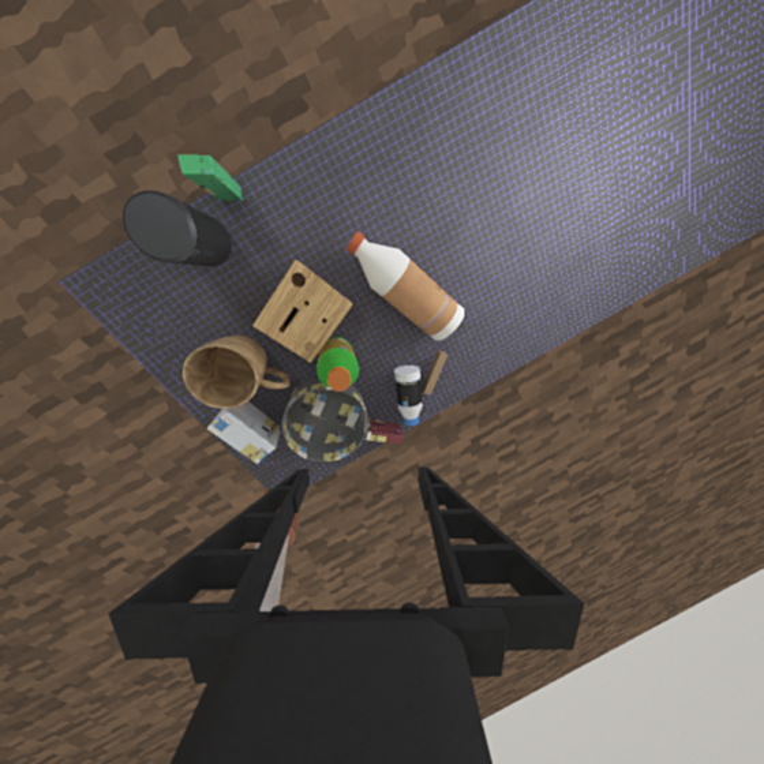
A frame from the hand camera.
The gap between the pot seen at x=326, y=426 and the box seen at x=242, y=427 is 1.8 cm.
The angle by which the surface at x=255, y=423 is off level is 89°.
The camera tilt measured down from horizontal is 66°.
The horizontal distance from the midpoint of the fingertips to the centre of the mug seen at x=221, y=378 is 16.5 cm.
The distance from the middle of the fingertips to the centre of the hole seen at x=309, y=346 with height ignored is 4.7 cm.
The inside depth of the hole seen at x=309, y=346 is 0.6 cm.
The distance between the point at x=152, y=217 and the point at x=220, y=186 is 8.9 cm.
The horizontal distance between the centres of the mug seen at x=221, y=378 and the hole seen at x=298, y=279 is 16.6 cm.
